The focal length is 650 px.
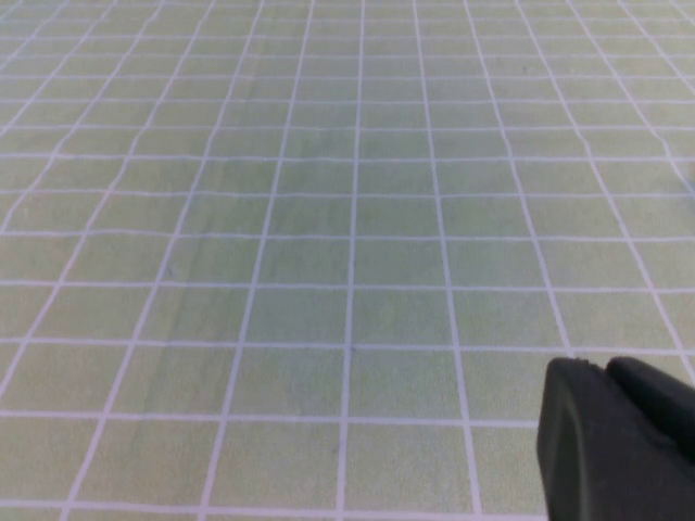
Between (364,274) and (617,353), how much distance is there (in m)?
0.130

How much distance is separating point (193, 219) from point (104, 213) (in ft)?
0.182

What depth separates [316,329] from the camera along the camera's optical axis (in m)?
0.325

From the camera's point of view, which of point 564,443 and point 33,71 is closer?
point 564,443

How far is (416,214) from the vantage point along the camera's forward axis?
1.284 feet

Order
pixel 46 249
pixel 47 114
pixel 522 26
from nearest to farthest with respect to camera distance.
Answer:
1. pixel 46 249
2. pixel 47 114
3. pixel 522 26

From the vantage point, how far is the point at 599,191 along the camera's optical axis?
40.2cm

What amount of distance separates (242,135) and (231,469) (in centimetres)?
26.5

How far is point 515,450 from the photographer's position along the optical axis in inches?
10.76

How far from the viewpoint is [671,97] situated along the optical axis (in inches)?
19.23

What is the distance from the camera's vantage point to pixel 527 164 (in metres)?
0.428

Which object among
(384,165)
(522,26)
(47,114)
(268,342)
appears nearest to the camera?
(268,342)

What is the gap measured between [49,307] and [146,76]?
26.6cm

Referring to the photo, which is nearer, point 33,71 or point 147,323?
point 147,323

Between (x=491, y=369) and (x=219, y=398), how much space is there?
0.410 ft

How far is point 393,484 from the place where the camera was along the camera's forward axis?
264 millimetres

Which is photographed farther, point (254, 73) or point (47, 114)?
point (254, 73)

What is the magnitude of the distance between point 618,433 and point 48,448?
0.260m

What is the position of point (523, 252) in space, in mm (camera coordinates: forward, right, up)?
(363, 100, 9)

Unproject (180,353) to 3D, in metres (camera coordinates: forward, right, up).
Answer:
(0.317, -0.078, -0.040)

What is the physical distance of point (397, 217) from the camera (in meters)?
0.389

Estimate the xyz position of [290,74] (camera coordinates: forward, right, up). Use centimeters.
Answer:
(53.6, -4.3, 15.9)

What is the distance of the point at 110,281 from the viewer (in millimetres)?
354
